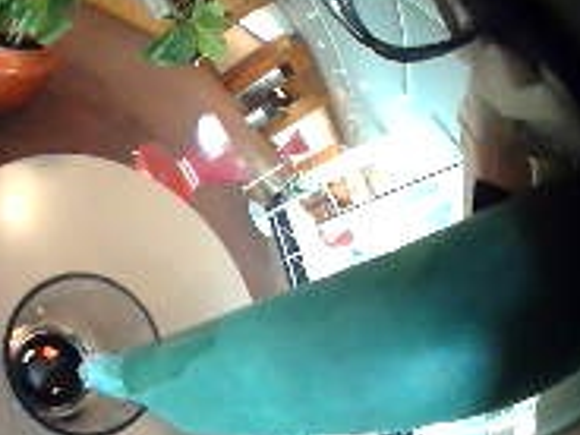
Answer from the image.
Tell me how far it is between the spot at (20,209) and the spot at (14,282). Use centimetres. 14.6 centimetres
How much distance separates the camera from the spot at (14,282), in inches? 7.4 inches
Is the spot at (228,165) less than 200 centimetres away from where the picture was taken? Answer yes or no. yes
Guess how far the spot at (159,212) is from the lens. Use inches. 22.9 inches
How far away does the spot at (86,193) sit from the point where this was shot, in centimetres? 40.4 centimetres
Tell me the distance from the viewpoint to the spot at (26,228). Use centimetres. 24.9 centimetres
